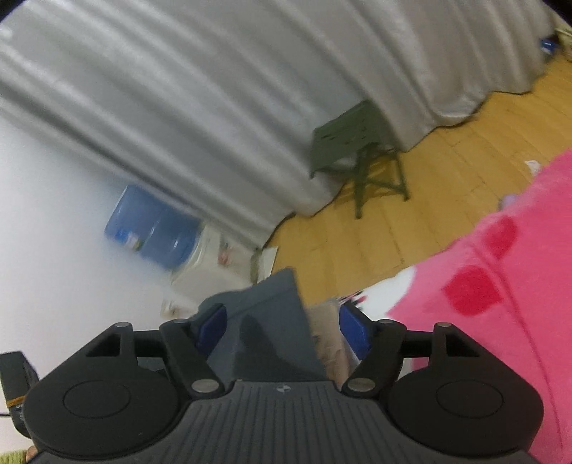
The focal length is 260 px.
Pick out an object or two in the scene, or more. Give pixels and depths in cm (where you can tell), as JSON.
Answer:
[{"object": "pink blanket", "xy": [501, 303], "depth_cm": 14.6}, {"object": "garment", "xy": [272, 332]}]

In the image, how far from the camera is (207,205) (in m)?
1.16

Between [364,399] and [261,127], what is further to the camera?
[261,127]

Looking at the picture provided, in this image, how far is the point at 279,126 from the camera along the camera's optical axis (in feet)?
3.14

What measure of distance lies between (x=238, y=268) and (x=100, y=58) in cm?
109.5

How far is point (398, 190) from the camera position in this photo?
2.905 feet

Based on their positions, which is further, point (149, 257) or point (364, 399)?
point (149, 257)

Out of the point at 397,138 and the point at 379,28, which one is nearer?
the point at 379,28

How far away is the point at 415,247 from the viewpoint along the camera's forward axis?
0.75m

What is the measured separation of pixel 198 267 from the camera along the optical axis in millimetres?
1044

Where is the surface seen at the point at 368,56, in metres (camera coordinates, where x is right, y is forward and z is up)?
(0.285, 0.714, 0.643)

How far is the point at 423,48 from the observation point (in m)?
0.65

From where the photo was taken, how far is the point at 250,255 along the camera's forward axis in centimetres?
131.8

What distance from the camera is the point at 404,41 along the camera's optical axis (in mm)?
646

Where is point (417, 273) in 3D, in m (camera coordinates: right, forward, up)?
(0.118, 0.218, -0.025)

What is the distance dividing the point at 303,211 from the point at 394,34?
0.85 m

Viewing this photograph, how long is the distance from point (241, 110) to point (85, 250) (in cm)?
82.9

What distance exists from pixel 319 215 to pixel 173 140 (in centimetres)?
70.3
